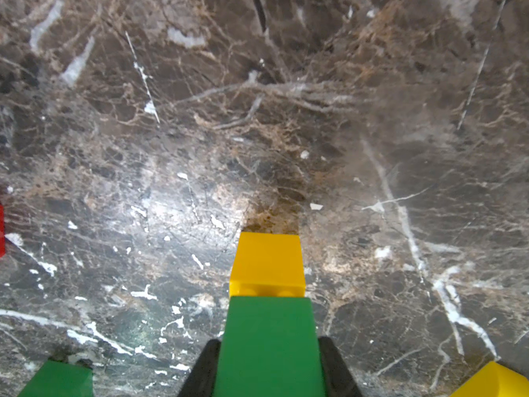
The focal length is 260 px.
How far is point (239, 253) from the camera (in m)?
0.124
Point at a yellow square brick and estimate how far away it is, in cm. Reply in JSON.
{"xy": [266, 271], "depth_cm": 11.5}
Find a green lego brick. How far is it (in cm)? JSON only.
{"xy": [269, 391], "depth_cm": 7.2}
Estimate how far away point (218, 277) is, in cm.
15.5
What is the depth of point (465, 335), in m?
0.167
